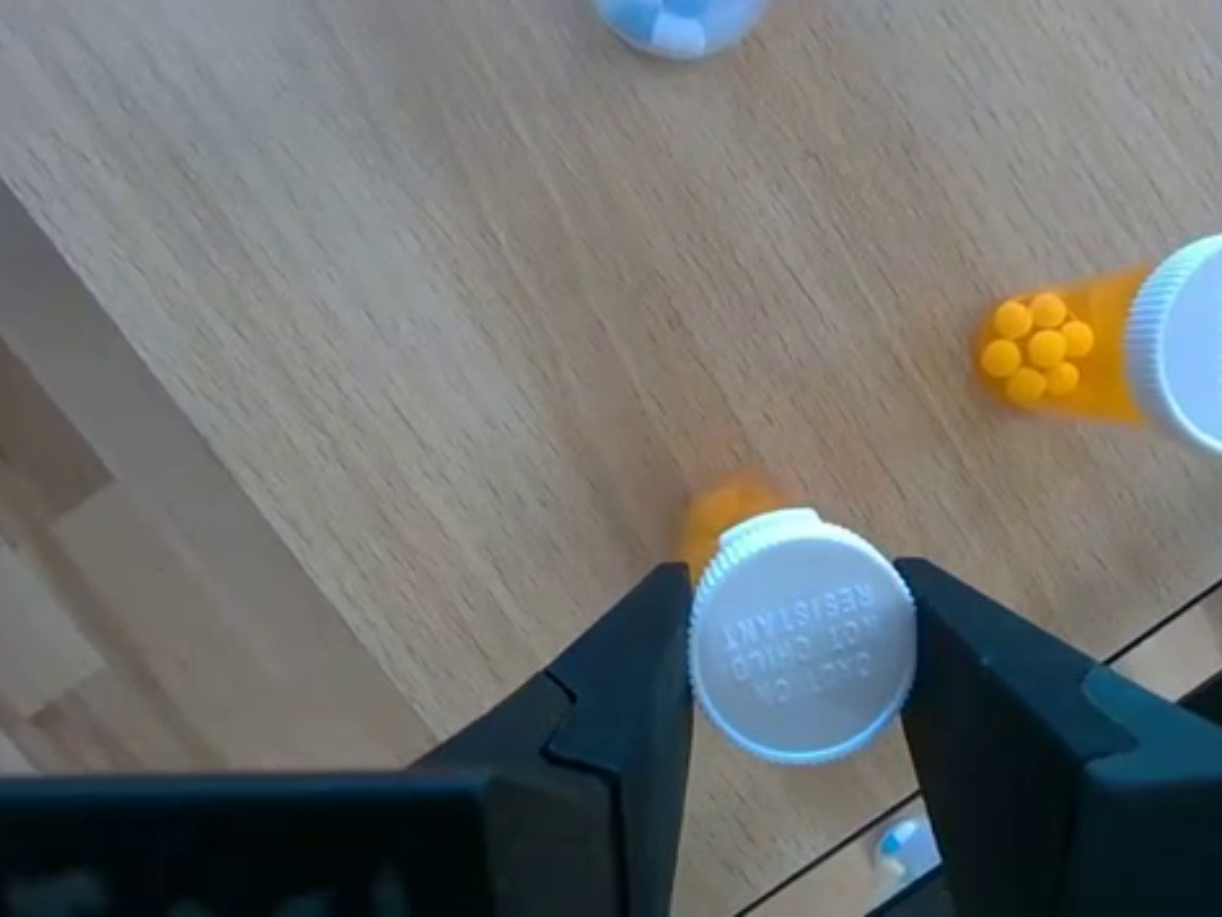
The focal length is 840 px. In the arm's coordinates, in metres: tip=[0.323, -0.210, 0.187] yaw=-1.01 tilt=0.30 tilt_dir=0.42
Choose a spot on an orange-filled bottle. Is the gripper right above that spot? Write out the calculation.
Orange-filled bottle: pixel (1202, 345)
Going straight down, the gripper lands at: (803, 594)
Gap right in the picture: about 0.043 m
Gap up in the picture: about 0.032 m
Picture right, in the arm's axes = (cos(yaw), sin(yaw)) = (cos(-1.01), sin(-1.01)) = (0.532, -0.847)
Picture up, in the arm's axes = (-sin(yaw), cos(yaw)) = (0.847, 0.532)
Move = gap right * picture right + gap up * picture up = 0.043 * (0.532, -0.847) + 0.032 * (0.847, 0.532) = (0.050, -0.019) m
New position = tip + move = (0.323, -0.210) + (0.050, -0.019) = (0.373, -0.229) m
Distance to move = sqrt(0.050^2 + (-0.019)^2) = 0.053 m
Lined up (within 0.02 m)? 0.053 >= 0.02, so no
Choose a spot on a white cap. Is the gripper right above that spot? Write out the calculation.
White cap: pixel (803, 617)
Going straight down, the gripper lands at: (803, 594)
Gap right in the picture: about -0.002 m
Gap up in the picture: about 0.002 m
Picture right, in the arm's axes = (cos(yaw), sin(yaw)) = (cos(-1.01), sin(-1.01)) = (0.532, -0.847)
Picture up, in the arm's axes = (-sin(yaw), cos(yaw)) = (0.847, 0.532)
Move = gap right * picture right + gap up * picture up = -0.002 * (0.532, -0.847) + 0.002 * (0.847, 0.532) = (0.001, 0.003) m
New position = tip + move = (0.323, -0.210) + (0.001, 0.003) = (0.324, -0.207) m
Distance to move = sqrt(0.001^2 + 0.003^2) = 0.003 m
Lined up (within 0.02 m)? 0.003 < 0.02, so yes
